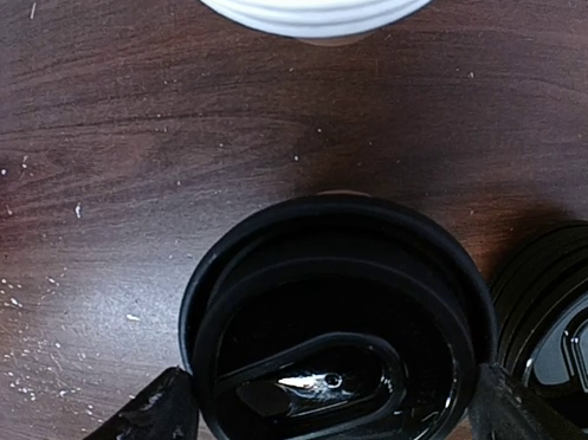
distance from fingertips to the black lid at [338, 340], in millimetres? Around 19 mm.
